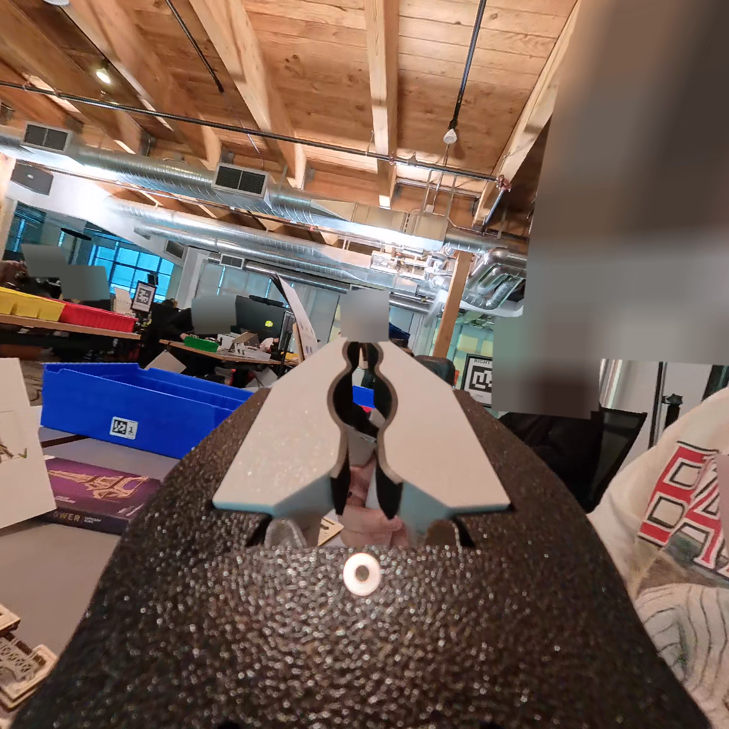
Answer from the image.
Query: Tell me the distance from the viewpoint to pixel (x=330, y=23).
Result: about 91.8 inches
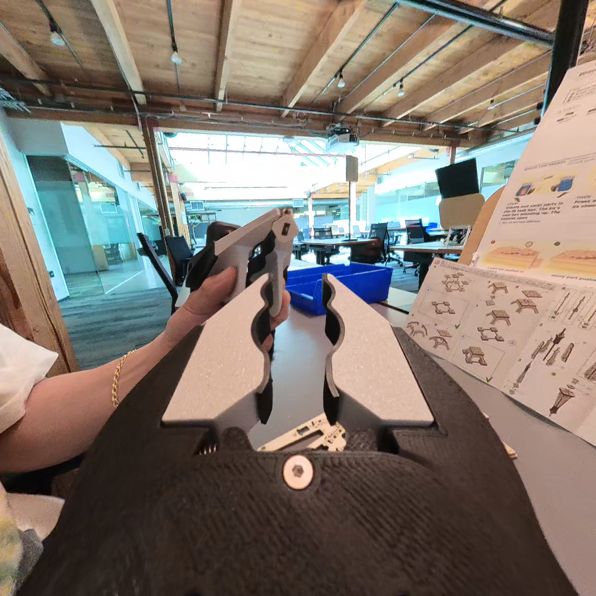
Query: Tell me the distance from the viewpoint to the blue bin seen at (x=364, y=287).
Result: about 29.0 inches
